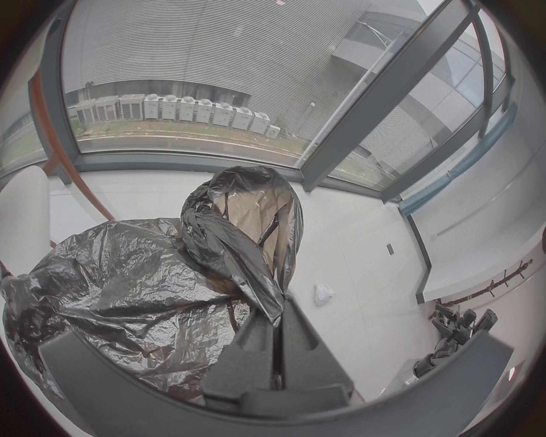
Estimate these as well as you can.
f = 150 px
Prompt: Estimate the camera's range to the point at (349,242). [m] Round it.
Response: The depth is 0.99 meters.

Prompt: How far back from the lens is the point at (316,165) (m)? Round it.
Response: 0.90 meters, roughly.

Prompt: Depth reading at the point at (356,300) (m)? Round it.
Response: It's 0.78 meters away.

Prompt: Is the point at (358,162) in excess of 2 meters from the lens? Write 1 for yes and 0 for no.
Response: 0

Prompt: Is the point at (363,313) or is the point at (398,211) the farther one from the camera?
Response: I think the point at (398,211).

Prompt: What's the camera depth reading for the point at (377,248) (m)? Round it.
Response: Roughly 1.15 meters from the viewpoint.

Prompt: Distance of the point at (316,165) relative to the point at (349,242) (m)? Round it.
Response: It's about 0.58 meters.

